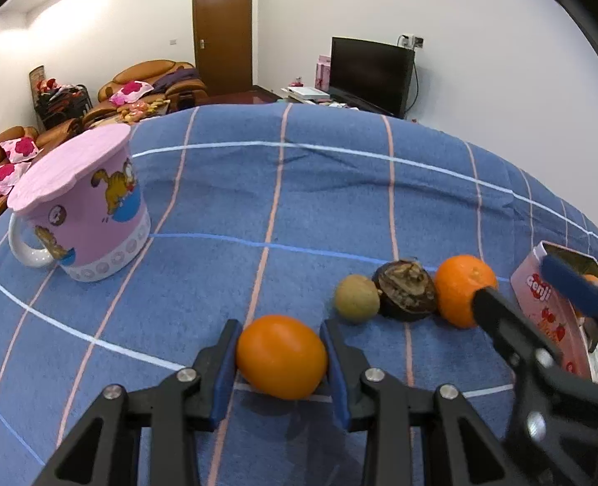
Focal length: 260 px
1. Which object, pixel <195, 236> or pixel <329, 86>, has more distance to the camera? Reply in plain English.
Between pixel <195, 236> and pixel <329, 86>, the one lying at greater depth is pixel <329, 86>.
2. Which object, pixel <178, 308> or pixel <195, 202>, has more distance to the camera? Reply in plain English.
Between pixel <178, 308> and pixel <195, 202>, the one lying at greater depth is pixel <195, 202>.
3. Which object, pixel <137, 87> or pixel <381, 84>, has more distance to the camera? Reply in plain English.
Between pixel <137, 87> and pixel <381, 84>, the one lying at greater depth is pixel <137, 87>.
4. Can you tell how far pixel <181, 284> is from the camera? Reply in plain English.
Measured from the camera, pixel <181, 284> is 5.5 in away.
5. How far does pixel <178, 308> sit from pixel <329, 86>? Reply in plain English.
Measured point to point, pixel <329, 86> and pixel <178, 308> are 81.1 in apart.
